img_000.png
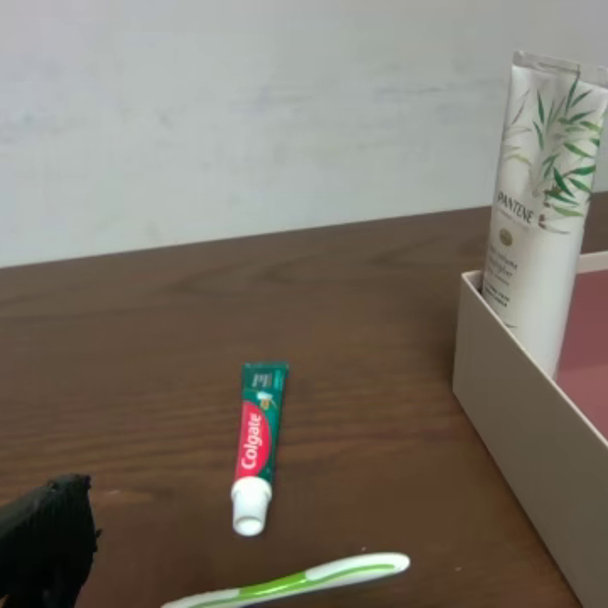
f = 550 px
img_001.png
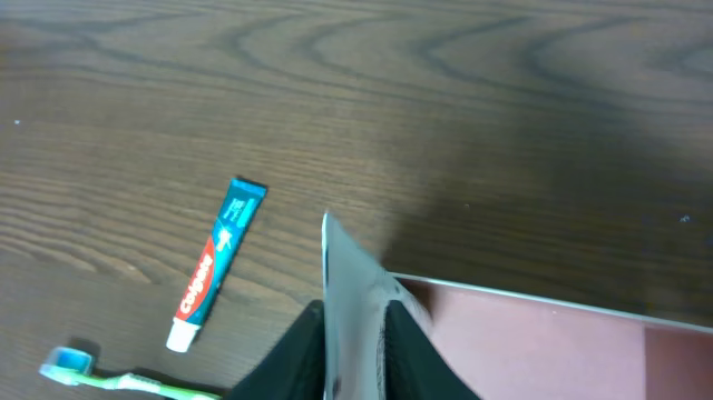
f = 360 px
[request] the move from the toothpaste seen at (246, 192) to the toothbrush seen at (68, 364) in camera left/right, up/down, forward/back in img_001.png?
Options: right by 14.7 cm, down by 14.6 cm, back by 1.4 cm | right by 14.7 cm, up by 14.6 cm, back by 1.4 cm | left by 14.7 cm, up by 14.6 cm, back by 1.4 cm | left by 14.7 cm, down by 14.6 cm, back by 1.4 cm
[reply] left by 14.7 cm, down by 14.6 cm, back by 1.4 cm
